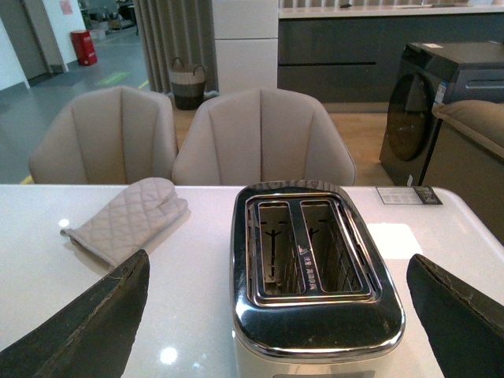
Q: Measure the gap from the fingertips to the boxy white toaster at <315, 335>.
A: 180 mm
